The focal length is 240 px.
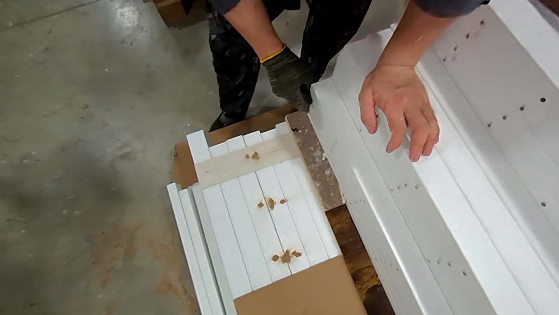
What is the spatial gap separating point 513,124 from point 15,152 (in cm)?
158.6

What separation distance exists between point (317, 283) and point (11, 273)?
1116mm

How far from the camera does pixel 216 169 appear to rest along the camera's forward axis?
0.612m

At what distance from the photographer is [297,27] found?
51.64 inches

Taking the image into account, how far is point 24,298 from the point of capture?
0.857 meters

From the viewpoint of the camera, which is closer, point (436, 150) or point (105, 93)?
point (436, 150)

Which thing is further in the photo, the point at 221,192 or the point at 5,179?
the point at 5,179

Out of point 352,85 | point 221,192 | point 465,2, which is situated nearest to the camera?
point 465,2

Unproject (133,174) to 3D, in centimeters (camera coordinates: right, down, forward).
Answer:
(-59.8, 7.2, 98.2)

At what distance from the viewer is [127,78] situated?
114.8 cm

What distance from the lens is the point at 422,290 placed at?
1.270 ft

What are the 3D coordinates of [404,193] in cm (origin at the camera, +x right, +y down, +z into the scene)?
(21.2, 6.0, 40.3)

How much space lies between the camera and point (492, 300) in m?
0.302

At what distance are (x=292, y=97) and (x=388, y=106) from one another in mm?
202

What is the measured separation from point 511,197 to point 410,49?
257 millimetres

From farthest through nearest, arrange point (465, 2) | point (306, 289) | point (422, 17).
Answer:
1. point (306, 289)
2. point (422, 17)
3. point (465, 2)

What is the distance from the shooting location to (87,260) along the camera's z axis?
902 mm

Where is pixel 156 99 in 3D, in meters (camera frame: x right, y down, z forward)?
(-0.579, -0.272, 1.124)

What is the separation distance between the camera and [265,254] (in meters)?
0.552

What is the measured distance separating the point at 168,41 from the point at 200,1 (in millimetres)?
254

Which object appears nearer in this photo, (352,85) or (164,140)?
(352,85)

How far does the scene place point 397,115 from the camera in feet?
1.118

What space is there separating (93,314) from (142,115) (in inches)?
30.92
